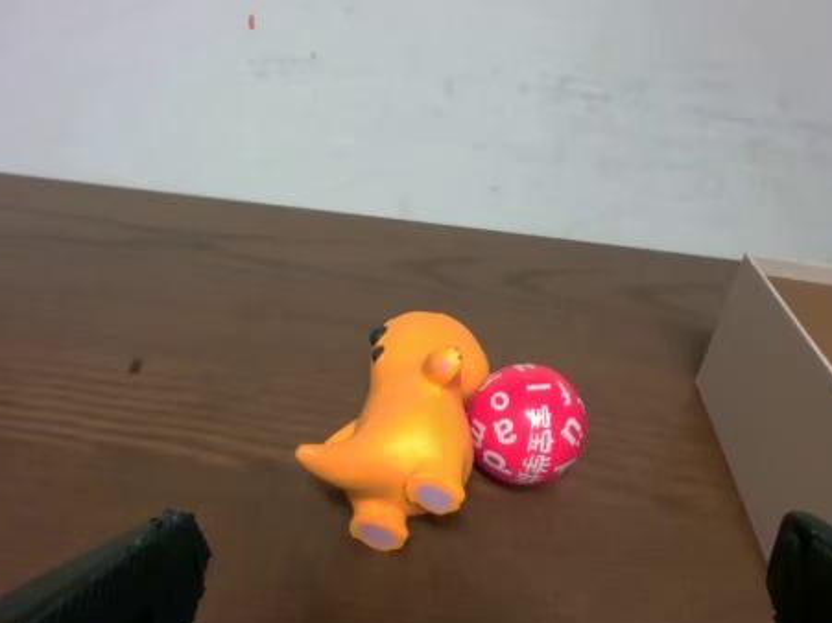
**Question:** If the orange dinosaur is dragged toward the red numbered ball, which side of the orange dinosaur leads, right or left?
**Answer:** right

**Question:** Which appears later when sweeping across the photo from right to left, the orange dinosaur or the red numbered ball?
**Answer:** the orange dinosaur

